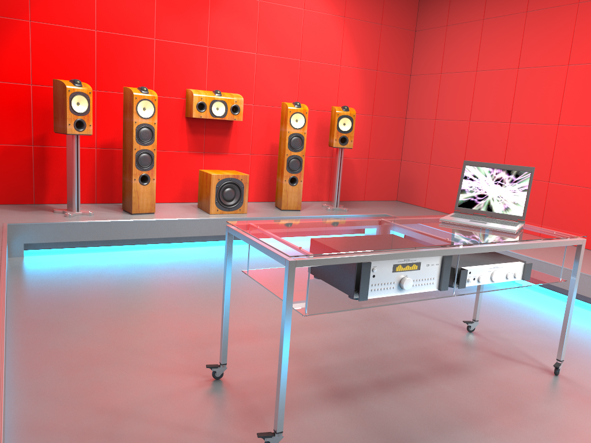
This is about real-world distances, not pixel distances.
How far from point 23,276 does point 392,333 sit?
2.37 metres

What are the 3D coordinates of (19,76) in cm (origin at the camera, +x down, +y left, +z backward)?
(-118, 225, -417)

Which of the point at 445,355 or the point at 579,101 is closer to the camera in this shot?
the point at 445,355

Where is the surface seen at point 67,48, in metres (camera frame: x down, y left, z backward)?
(-1.45, 1.91, -4.29)

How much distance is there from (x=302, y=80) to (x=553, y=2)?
2.40 metres

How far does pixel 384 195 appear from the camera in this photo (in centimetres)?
622

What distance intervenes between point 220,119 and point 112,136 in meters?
0.99

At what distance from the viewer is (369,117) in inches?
232

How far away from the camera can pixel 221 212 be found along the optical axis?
459 centimetres

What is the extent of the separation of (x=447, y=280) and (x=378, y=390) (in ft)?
1.91

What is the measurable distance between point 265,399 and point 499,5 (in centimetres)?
452

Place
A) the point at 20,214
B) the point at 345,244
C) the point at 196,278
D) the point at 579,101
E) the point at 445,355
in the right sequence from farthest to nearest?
the point at 579,101 > the point at 20,214 > the point at 196,278 > the point at 445,355 > the point at 345,244

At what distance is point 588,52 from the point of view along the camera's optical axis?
4189 mm

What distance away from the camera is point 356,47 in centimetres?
562

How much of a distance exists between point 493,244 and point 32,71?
12.7 feet

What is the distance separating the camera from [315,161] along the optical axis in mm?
5667

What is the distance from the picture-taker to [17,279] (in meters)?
3.25

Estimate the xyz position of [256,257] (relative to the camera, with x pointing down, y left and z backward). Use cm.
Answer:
(29, 32, -418)

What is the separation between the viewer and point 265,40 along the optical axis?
5106 mm

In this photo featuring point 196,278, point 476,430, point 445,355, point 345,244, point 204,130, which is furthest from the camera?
point 204,130

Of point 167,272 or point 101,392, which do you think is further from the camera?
point 167,272

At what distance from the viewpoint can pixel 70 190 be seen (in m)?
4.09

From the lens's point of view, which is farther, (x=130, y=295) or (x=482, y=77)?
(x=482, y=77)
